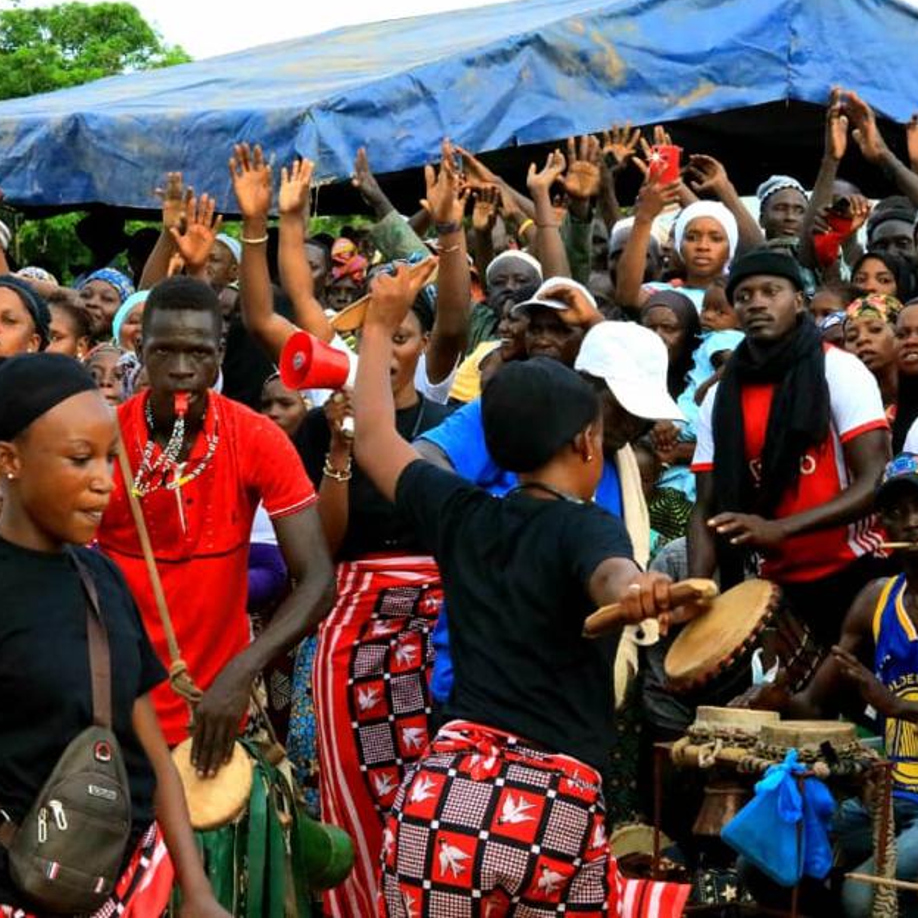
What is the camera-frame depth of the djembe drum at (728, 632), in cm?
452.7
